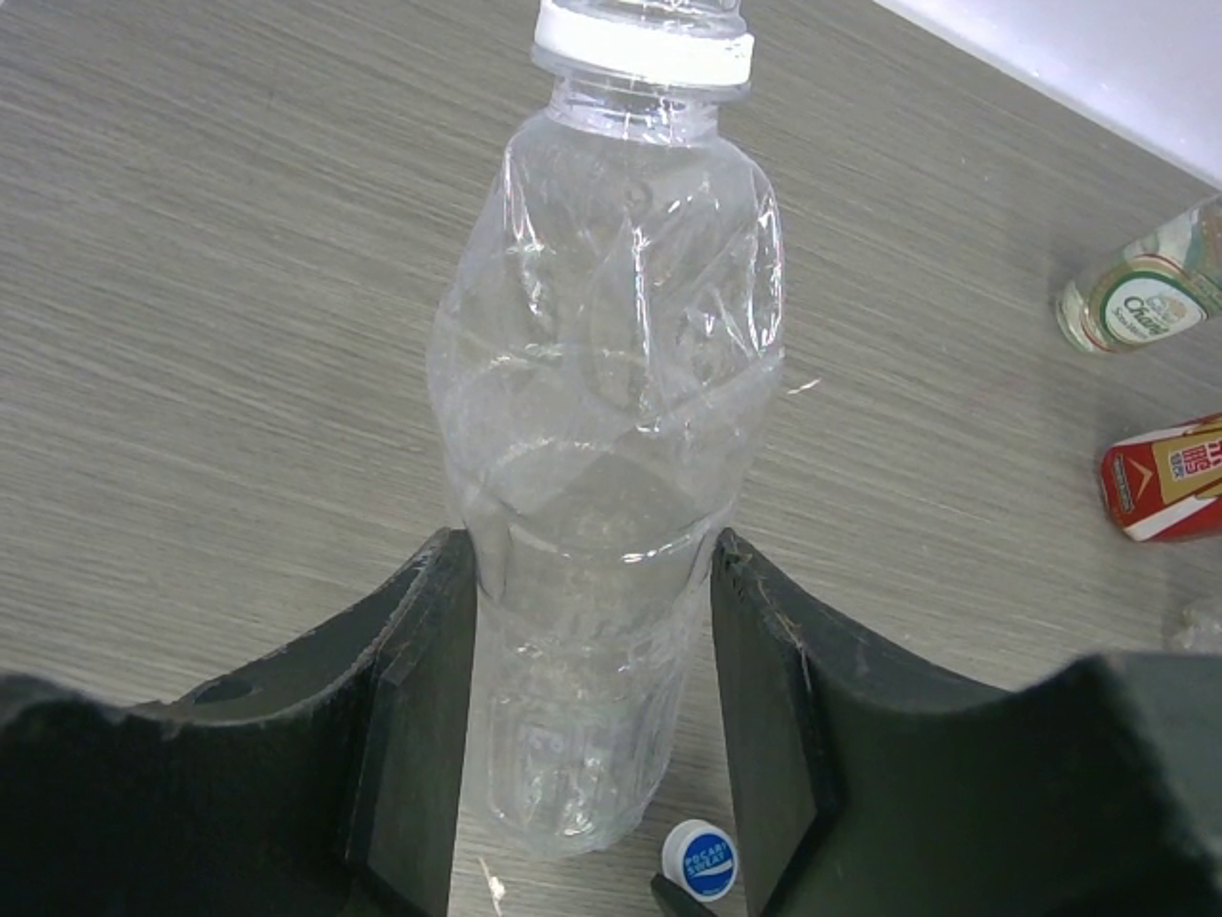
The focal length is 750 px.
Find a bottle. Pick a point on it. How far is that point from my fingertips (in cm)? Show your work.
Where the fingertips would meet: at (595, 554), depth ≈ 14.9 cm
Bottle: at (1156, 287), depth ≈ 44.4 cm
Forward = object depth - fingertip depth = 44.4 - 14.9 = 29.5 cm
Right of the fingertips ≈ 32.9 cm
Down from the fingertips ≈ -12.3 cm
Straight-line distance = √(forward² + right² + down²) = √(29.5² + 32.9² + (-12.3)²) = 45.9 cm
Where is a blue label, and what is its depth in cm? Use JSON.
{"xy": [707, 858], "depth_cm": 31.8}
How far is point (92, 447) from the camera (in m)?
0.298
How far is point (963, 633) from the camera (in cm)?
41.3
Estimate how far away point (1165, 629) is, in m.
0.465
